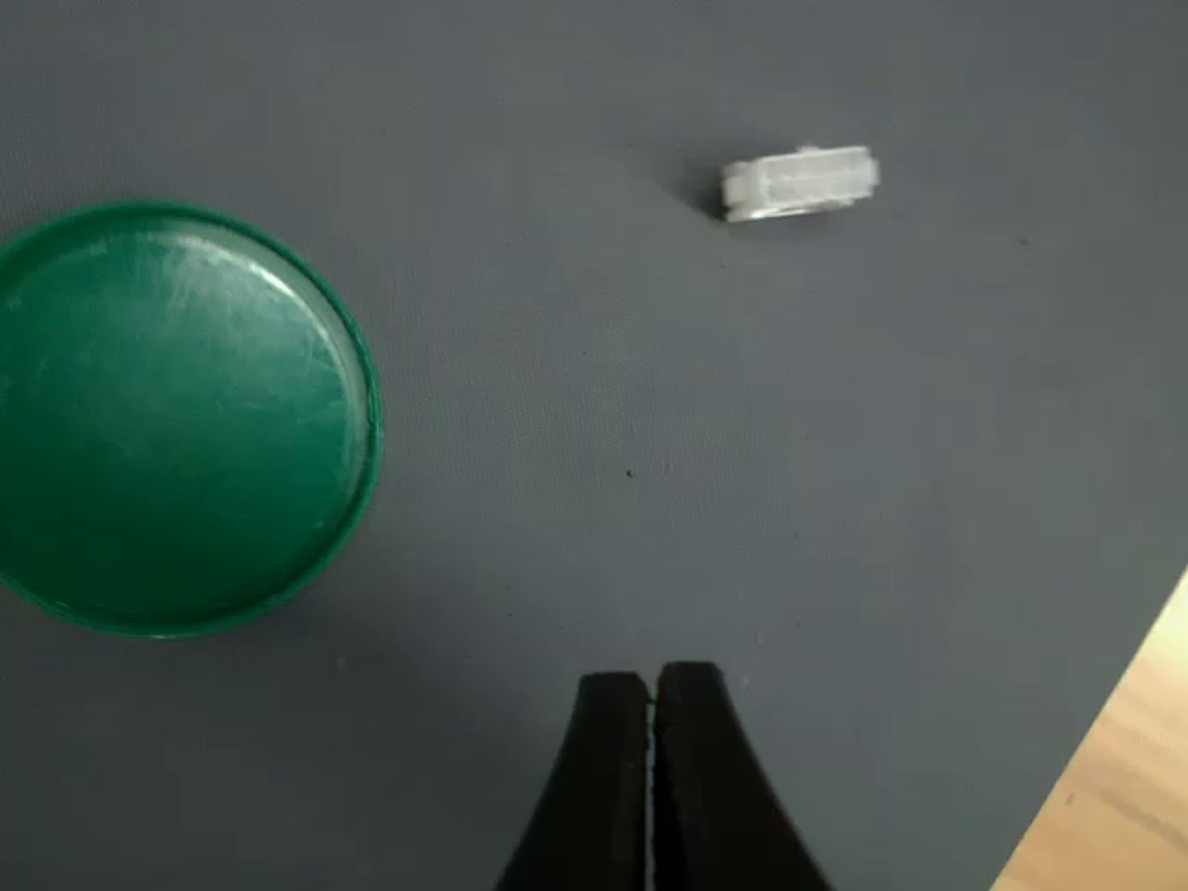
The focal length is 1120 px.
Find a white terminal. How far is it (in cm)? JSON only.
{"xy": [799, 182], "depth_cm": 22.6}
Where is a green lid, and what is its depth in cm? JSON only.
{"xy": [173, 418], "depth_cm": 22.5}
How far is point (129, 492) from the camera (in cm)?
22.5
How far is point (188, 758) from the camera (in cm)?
23.7
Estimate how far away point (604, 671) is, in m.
0.158
